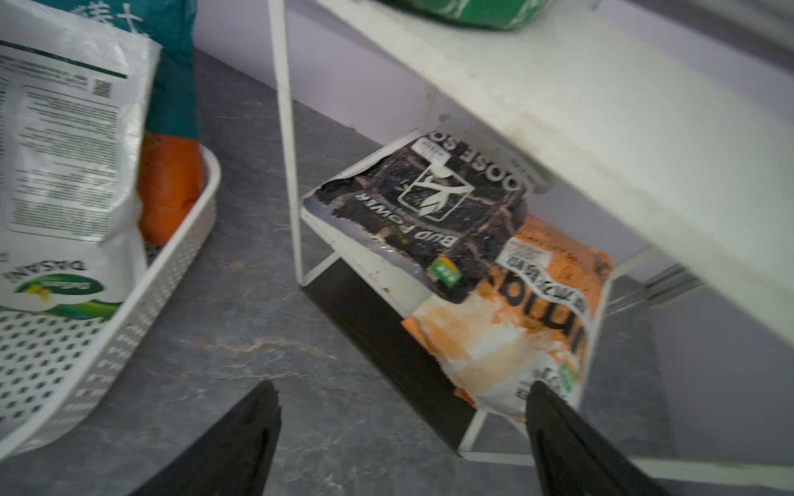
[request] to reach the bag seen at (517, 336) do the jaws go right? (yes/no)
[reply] Yes.
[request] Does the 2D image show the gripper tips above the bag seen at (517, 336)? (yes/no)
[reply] No.
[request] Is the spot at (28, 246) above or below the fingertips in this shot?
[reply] Above.
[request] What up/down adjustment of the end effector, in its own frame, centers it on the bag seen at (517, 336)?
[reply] Down: 6.2 cm.
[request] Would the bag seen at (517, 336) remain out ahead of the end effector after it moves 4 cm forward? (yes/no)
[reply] Yes.
